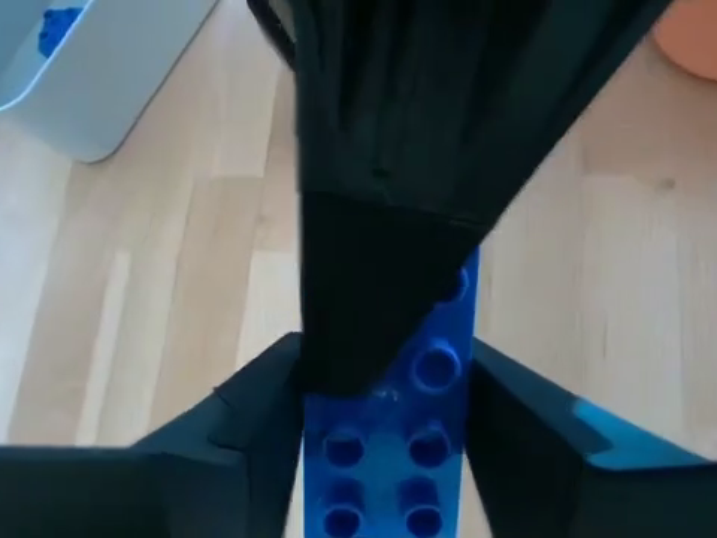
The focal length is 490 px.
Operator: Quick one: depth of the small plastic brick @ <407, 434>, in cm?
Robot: 9.1 centimetres
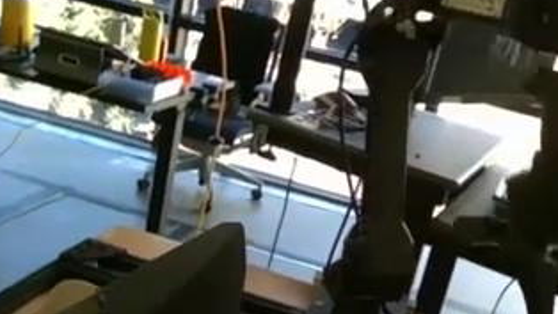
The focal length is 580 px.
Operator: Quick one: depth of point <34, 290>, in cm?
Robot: 70.9 centimetres
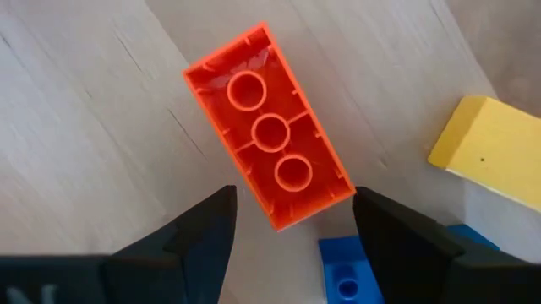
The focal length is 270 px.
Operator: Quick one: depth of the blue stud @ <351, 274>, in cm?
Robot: 10.2 centimetres
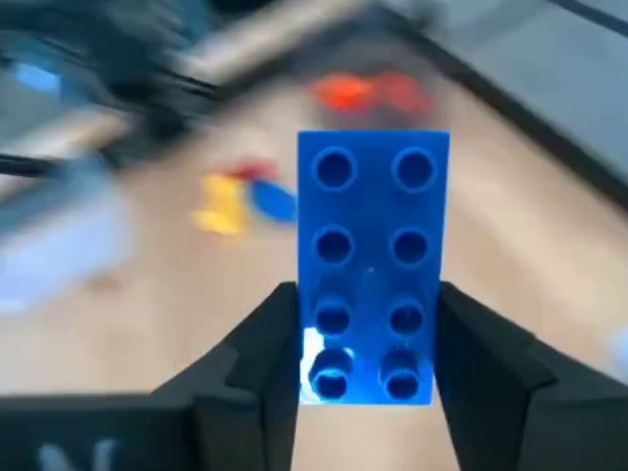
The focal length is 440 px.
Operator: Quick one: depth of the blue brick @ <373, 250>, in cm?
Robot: 9.3 centimetres
